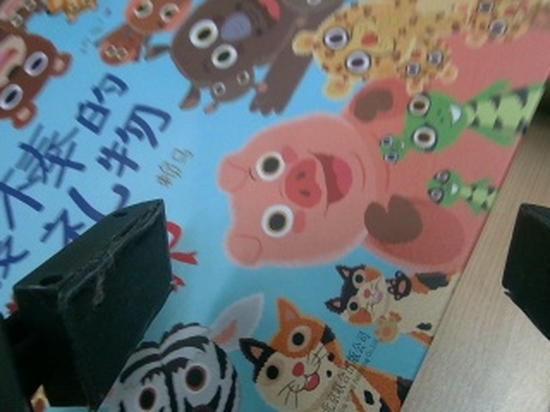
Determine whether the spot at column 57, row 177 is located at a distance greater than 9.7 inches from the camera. No.
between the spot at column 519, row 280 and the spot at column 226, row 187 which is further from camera The spot at column 226, row 187.
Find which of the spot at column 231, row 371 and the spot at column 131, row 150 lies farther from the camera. The spot at column 131, row 150.
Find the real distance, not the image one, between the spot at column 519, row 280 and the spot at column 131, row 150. Roughly 5.0 inches.
